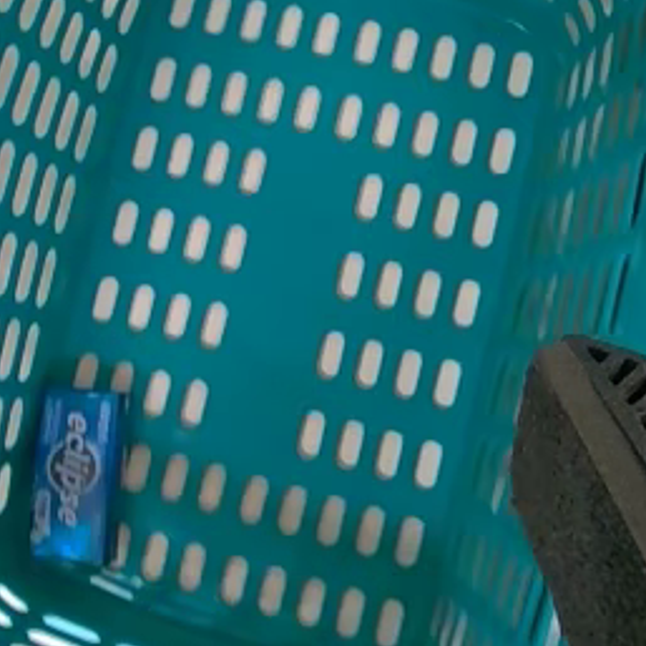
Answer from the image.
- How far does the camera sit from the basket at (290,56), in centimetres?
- 47.2 centimetres
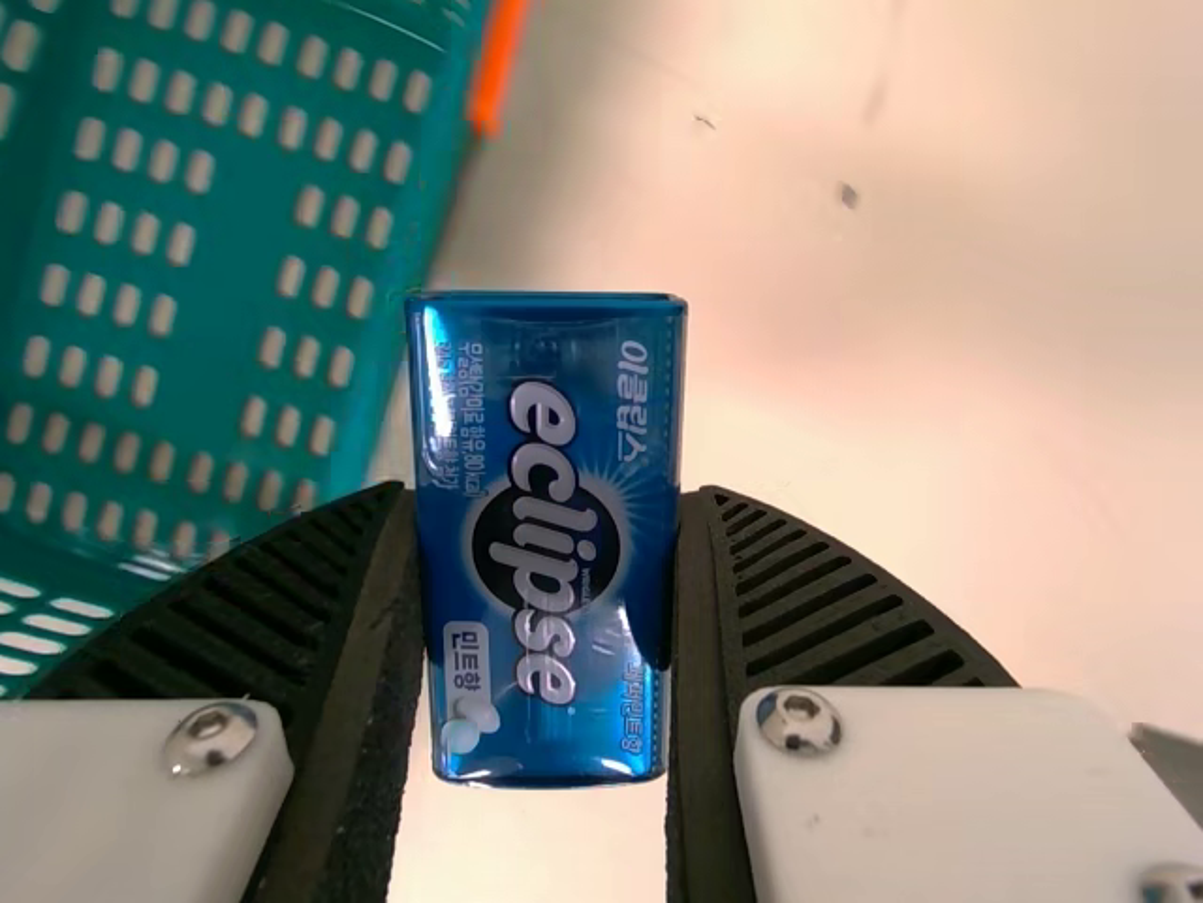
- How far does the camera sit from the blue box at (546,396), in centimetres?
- 10.3 centimetres
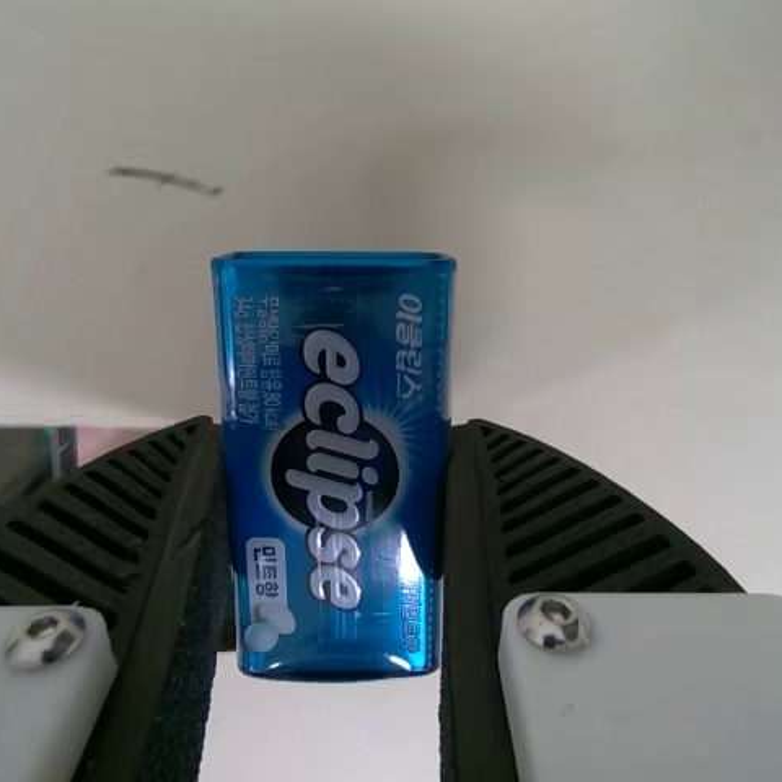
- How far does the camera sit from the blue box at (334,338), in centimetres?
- 10.3 centimetres
